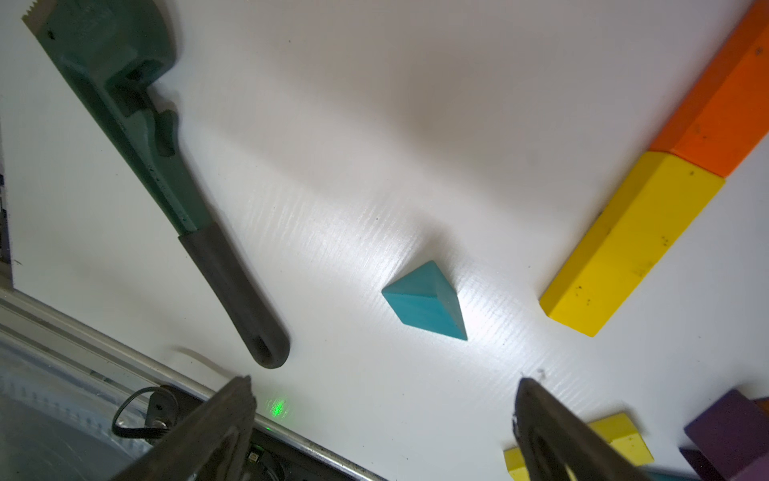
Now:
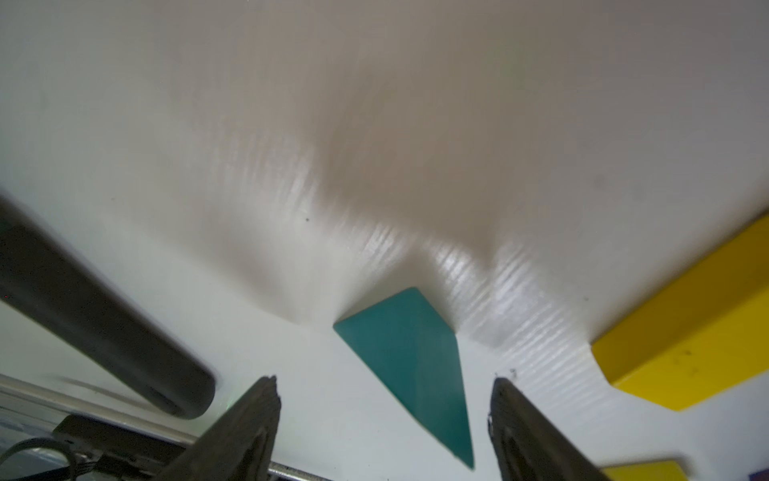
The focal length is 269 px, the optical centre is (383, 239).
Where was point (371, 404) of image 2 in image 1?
[399, 362]
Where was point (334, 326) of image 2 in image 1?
[382, 291]
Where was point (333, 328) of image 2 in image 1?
[381, 292]
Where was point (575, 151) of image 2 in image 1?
[505, 184]
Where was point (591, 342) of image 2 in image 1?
[539, 298]
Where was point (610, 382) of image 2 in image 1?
[547, 315]
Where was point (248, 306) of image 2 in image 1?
[330, 277]
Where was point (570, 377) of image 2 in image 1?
[532, 329]
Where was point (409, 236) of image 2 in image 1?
[429, 228]
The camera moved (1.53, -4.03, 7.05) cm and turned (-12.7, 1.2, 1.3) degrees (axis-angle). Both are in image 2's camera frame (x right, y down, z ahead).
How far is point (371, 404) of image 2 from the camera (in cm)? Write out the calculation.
In image 1: (399, 362)
Lens distortion: small, but non-square pixels can throw off triangulation
Depth ≈ 13.7 cm
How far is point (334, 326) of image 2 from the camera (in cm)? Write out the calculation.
In image 1: (382, 291)
Lens distortion: small
Corrected for the turn = (382, 291) rotated by (12.7, -1.2, -1.3) degrees = (377, 231)
Shift in y = 231 − 326 = -95 px
Pixels from centre = 231 − 239 = -8 px
Depth = (focal length × move down − pixels from centre × move ahead) ÷ shift = (269 × (-4.03) − (-8) × 7.05) ÷ (-95) = (-1084.07 − (-56.4)) ÷ (-95) = -1027.67 ÷ (-95) = 10.8 cm
